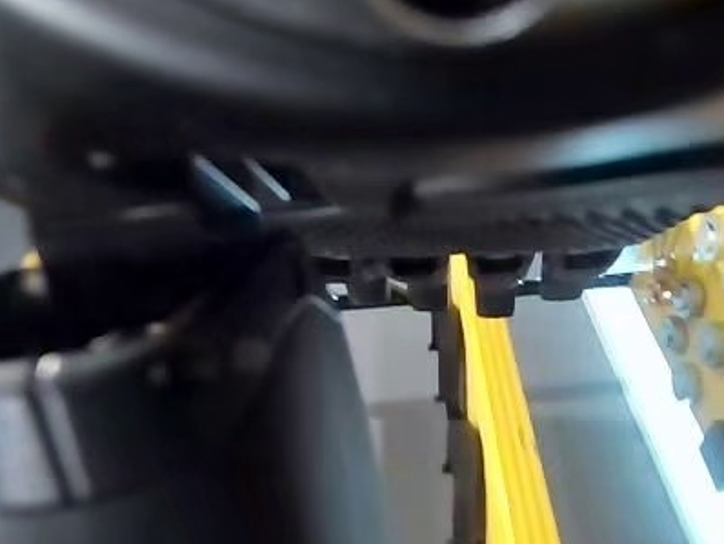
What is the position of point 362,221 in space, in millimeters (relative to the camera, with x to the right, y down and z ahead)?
(0, -6, 74)

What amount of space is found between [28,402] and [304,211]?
37 millimetres

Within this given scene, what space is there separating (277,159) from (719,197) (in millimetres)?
53

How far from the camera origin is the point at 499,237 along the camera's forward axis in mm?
77

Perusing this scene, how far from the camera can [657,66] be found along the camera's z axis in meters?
0.054

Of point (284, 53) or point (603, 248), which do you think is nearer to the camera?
point (284, 53)

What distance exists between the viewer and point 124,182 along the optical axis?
65 mm

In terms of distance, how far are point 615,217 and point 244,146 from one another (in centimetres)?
4.7

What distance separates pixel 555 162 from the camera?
6.1cm

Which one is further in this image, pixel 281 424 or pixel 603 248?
pixel 603 248

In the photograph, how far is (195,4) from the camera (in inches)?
2.25

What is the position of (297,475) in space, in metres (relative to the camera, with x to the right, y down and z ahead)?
(-0.007, 0.023, 0.060)

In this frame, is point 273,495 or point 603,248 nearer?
point 273,495

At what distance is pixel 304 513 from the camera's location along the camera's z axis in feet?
0.198

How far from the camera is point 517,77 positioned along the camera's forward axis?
0.057 metres

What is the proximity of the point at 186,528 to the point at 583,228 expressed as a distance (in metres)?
0.060

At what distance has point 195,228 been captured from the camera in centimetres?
6.5

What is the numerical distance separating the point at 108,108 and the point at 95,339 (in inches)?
0.98

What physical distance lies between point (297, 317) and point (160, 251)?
0.017 meters

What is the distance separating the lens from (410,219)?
0.073 meters

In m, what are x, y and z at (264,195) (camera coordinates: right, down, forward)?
(-0.012, -0.009, 0.069)
